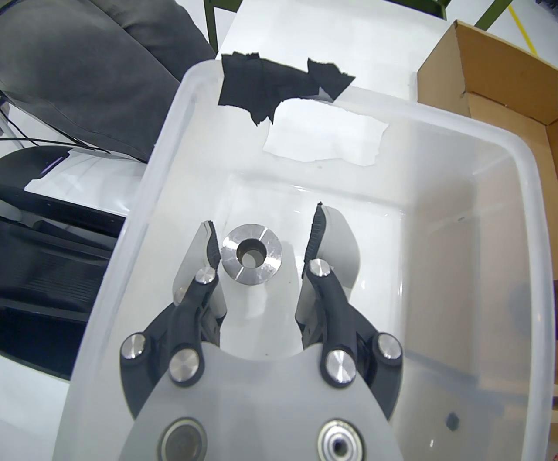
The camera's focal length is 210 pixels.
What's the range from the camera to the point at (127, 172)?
458 millimeters.
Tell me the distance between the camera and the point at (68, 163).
450 millimeters.
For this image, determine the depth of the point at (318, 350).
62 millimeters.
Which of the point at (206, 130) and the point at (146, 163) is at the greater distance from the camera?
The point at (146, 163).
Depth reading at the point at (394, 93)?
240 millimeters.
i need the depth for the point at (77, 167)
446 millimeters.
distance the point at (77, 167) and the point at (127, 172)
113 millimeters.
